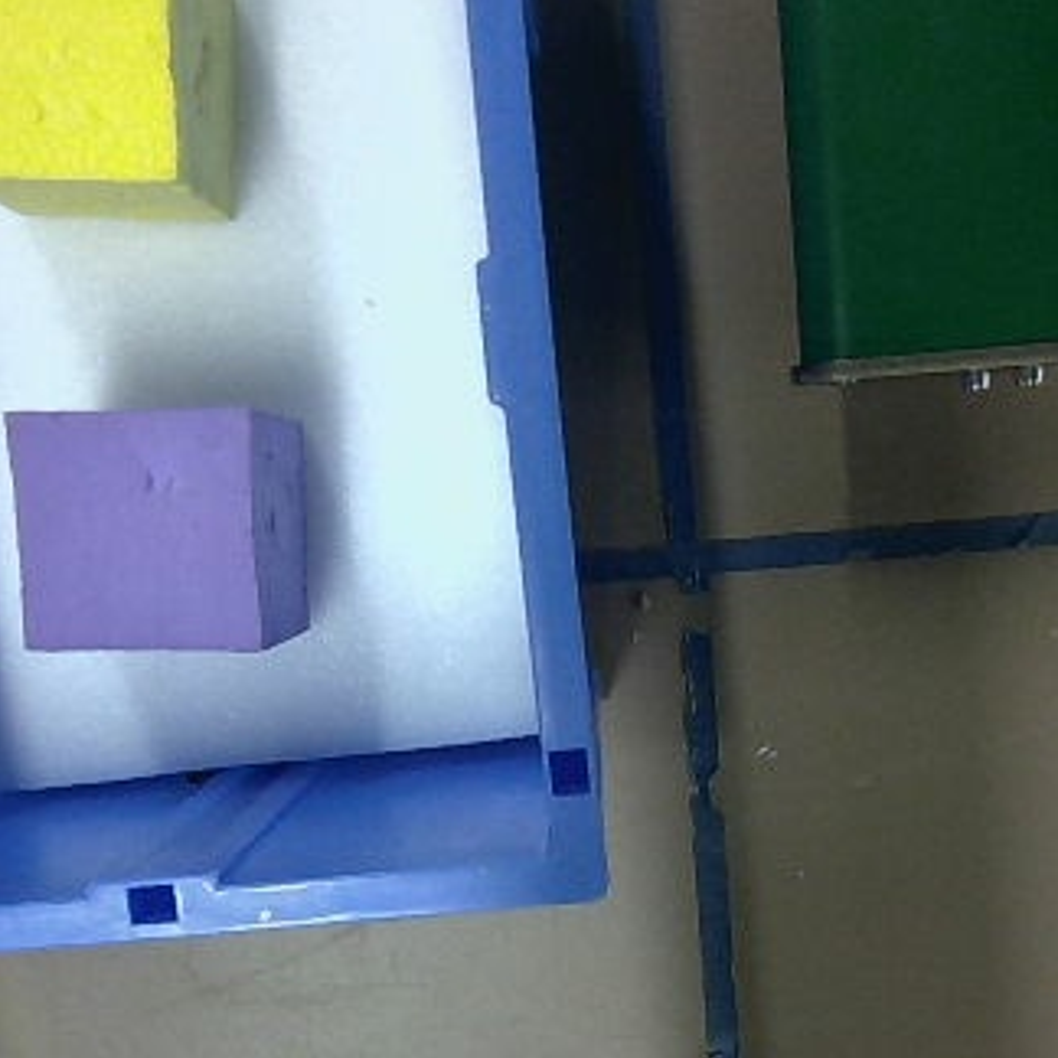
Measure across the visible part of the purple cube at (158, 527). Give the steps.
Physical size ≈ 5.8 cm
Edge pixels: (155, 408), (162, 650)
Size in the image = sqrt((162 - 155)^2 + (650 - 408)^2) = 242 px
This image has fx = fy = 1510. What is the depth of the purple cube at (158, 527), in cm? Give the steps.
Depth = focal length * physical size / size in the image = 1510 * 5.8 / 242 = 36.2 cm
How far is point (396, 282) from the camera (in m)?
0.42
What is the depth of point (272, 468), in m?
0.39
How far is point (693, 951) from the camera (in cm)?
47.8
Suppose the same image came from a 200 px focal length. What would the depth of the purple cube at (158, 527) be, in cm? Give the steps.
Depth = focal length * physical size / size in the image = 200 * 5.8 / 242 = 4.8 cm
